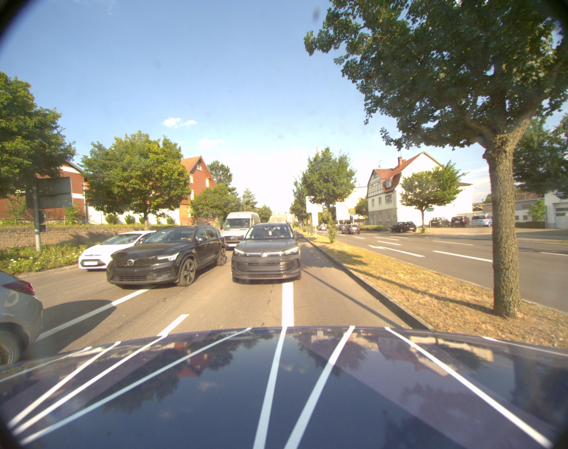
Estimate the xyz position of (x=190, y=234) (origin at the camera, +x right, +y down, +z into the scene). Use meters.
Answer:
(-2.96, 0.26, 6.27)

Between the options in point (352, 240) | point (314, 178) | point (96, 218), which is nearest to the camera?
point (314, 178)

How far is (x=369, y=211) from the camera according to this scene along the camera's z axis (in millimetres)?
43307

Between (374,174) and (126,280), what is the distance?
142 feet

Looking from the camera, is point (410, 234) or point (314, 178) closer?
point (314, 178)

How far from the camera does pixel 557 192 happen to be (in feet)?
36.1

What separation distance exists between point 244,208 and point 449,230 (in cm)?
3629

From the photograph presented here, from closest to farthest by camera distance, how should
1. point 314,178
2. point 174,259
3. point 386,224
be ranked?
point 174,259 < point 314,178 < point 386,224

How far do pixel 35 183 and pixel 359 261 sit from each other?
13998mm

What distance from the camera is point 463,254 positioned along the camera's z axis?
9341 mm

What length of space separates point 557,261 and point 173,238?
1392 centimetres

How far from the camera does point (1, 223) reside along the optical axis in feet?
51.4

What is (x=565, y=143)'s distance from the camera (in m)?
10.5

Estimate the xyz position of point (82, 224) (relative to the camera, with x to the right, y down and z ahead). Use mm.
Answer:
(-20734, -237, 20373)

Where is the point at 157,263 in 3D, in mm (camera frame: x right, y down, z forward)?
(-2925, 844, 4569)

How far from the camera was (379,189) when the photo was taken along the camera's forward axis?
38.2 metres

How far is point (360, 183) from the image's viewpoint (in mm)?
78881

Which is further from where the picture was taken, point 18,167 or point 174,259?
point 18,167

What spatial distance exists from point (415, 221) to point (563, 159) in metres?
21.6

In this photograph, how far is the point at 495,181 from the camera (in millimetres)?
2481

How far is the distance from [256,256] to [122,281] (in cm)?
299

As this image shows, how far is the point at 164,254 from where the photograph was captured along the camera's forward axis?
16.2 feet

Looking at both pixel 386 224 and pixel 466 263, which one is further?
pixel 386 224
